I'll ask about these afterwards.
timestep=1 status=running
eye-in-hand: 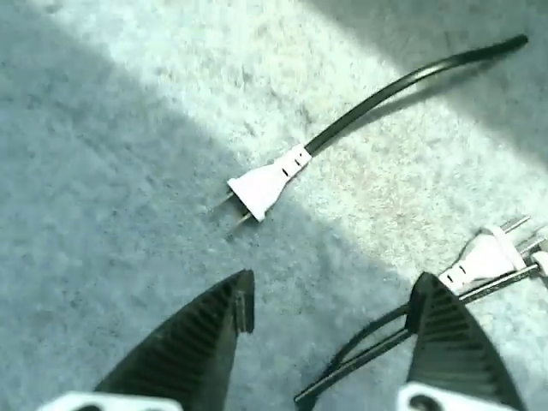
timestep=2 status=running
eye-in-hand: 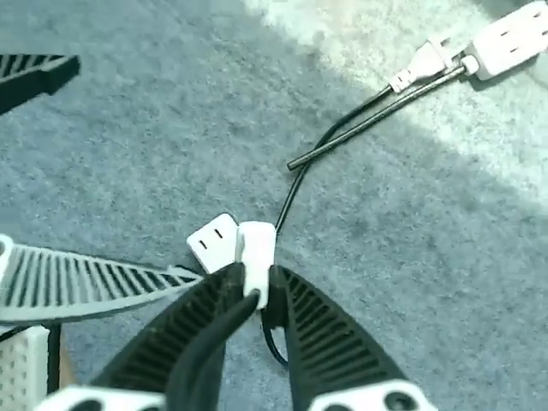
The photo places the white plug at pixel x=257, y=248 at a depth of 6 in.
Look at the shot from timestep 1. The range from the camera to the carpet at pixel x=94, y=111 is 7 in.
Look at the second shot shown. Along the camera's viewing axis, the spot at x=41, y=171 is 10 in out.
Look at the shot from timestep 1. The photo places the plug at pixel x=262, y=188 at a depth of 7 in.
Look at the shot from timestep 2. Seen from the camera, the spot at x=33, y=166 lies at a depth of 10 in.
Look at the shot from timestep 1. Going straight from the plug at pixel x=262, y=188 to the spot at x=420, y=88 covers 4 in.
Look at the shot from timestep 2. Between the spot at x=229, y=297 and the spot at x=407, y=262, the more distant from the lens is the spot at x=407, y=262.
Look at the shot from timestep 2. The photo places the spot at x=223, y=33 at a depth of 10 in.
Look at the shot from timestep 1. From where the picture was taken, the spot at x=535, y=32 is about 7 in away.
